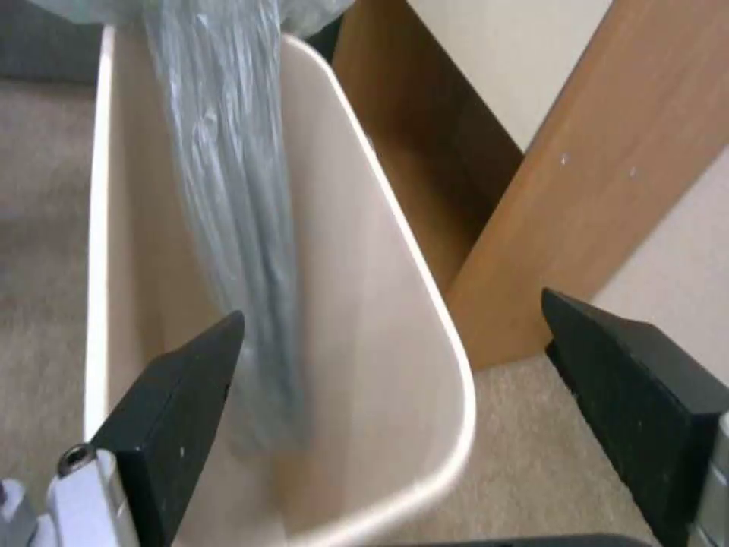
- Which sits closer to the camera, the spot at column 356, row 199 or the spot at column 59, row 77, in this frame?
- Looks like the spot at column 356, row 199.
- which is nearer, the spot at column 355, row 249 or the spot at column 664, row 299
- The spot at column 355, row 249 is nearer.
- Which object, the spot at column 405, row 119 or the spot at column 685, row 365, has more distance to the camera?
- I think the spot at column 405, row 119.
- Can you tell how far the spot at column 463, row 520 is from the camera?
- 0.481m from the camera.
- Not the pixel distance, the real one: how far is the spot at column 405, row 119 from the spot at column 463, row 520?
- Close to 0.551m.
